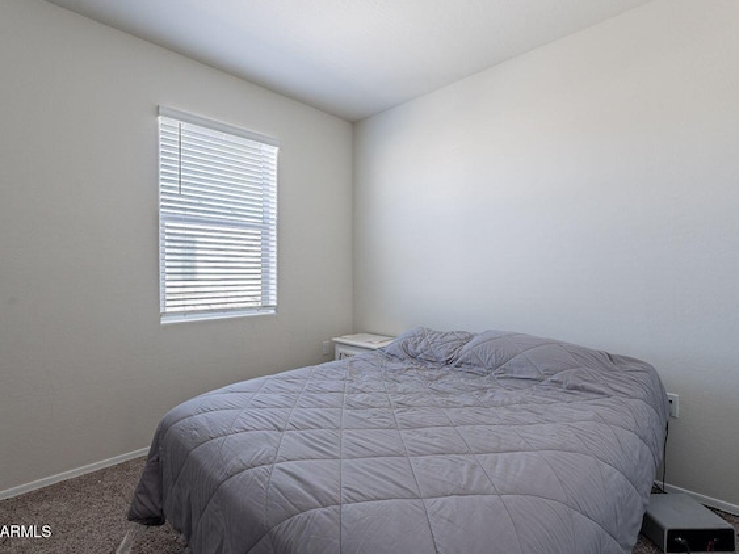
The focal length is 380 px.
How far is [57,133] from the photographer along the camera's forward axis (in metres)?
2.12

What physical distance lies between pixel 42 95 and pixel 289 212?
1608 millimetres

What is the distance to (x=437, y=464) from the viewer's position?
1.10 meters

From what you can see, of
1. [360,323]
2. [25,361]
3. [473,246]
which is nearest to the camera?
[25,361]

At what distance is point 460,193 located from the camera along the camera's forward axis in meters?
2.89

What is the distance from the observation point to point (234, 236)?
9.48ft

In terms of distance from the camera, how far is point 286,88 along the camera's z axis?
3.00 metres

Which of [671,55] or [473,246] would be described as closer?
[671,55]

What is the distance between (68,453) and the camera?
2171 mm

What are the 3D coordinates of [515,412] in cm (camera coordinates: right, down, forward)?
(58, 54, 151)

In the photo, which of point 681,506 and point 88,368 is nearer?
point 681,506

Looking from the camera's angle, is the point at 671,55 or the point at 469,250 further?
the point at 469,250

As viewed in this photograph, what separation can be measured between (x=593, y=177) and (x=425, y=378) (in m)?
1.53

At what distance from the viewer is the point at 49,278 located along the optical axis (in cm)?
210

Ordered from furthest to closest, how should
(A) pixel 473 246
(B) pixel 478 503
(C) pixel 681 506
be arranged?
1. (A) pixel 473 246
2. (C) pixel 681 506
3. (B) pixel 478 503

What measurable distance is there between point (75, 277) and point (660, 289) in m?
3.19

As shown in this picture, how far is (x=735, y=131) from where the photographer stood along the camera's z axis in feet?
5.87

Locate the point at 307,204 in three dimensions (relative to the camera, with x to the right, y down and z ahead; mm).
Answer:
(-529, -628, 3329)

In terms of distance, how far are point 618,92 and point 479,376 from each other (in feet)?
5.79

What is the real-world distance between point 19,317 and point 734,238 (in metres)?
3.57

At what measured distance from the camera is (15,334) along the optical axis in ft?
6.59

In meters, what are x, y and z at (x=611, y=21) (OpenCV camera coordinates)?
(1.37, -1.44, 2.14)

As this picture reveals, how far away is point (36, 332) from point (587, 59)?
11.2 feet
